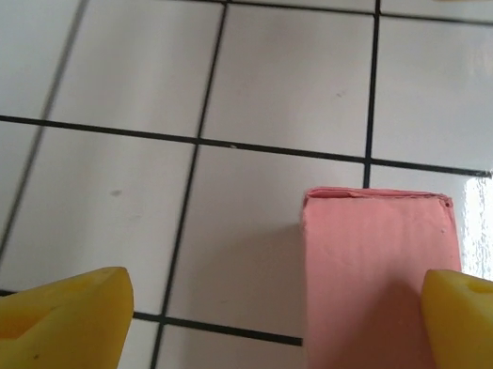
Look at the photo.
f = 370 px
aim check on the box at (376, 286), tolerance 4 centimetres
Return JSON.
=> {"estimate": true}
